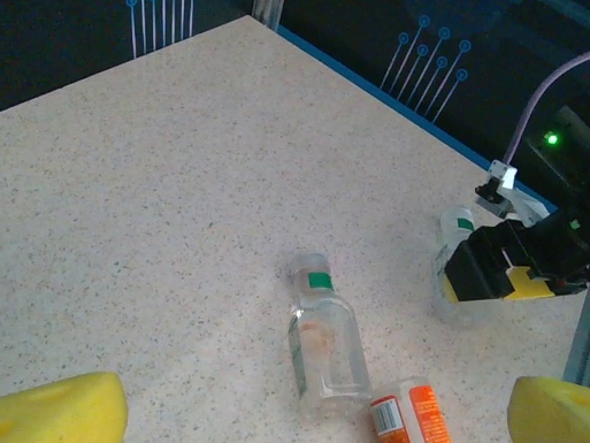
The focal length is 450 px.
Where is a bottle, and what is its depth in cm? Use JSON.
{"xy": [330, 371], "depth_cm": 38.1}
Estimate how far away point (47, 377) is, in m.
0.371
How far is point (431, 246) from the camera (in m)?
0.578
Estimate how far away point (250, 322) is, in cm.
44.9
